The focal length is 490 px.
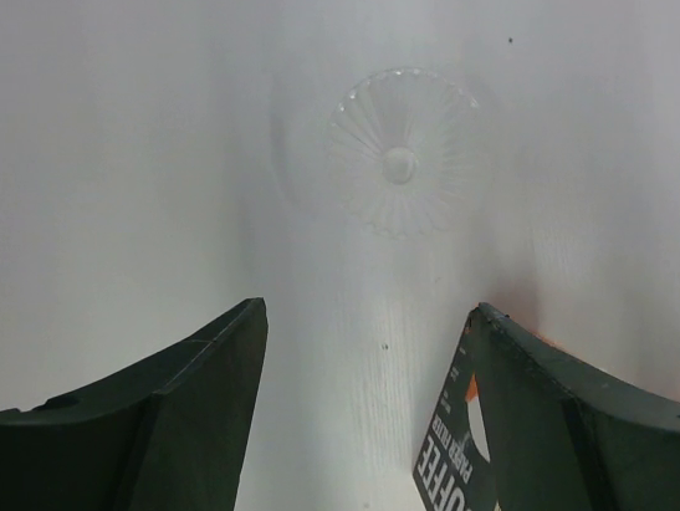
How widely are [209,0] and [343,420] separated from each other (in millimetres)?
315

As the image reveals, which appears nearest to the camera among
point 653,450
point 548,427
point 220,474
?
point 653,450

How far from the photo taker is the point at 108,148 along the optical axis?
348mm

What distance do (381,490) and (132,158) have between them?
0.993ft

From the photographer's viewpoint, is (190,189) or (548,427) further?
(190,189)

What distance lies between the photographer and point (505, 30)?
338mm

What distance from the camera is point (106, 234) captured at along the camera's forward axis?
1.157 feet

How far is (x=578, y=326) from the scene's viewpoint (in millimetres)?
351

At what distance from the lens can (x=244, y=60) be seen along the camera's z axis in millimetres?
342

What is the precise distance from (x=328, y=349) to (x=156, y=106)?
0.697 ft

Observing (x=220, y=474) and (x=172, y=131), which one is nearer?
(x=220, y=474)

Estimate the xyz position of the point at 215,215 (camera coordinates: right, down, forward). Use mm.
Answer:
(-88, -28, 350)

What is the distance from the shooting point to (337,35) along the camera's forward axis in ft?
1.116

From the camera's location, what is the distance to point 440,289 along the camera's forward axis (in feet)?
1.153

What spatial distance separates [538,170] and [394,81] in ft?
0.401

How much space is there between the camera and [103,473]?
0.063m

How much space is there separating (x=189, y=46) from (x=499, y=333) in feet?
1.034

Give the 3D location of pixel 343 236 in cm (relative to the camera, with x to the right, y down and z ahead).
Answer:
(0.3, -1.3, 35.0)

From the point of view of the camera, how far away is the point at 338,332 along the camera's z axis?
0.355 metres

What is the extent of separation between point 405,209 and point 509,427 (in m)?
0.252

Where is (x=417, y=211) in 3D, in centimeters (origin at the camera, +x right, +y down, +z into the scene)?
(5.6, -3.1, 34.8)

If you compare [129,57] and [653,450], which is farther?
[129,57]

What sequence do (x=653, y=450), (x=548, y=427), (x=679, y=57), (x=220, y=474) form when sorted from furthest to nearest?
(x=679, y=57)
(x=220, y=474)
(x=548, y=427)
(x=653, y=450)
